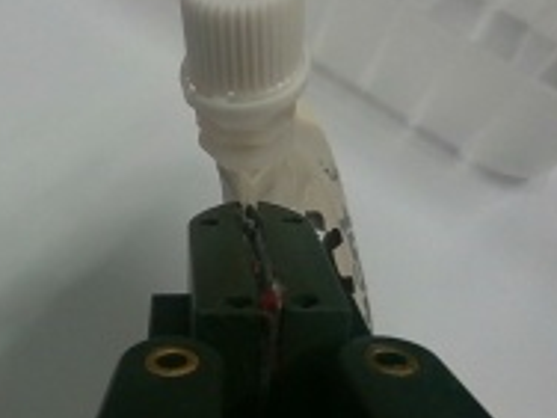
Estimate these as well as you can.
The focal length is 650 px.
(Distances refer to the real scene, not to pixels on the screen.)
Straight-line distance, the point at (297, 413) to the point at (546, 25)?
approximately 0.330m
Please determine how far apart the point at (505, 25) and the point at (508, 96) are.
approximately 0.119m
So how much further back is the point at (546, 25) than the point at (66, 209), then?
approximately 0.148m
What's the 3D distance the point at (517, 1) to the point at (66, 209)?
approximately 0.263m
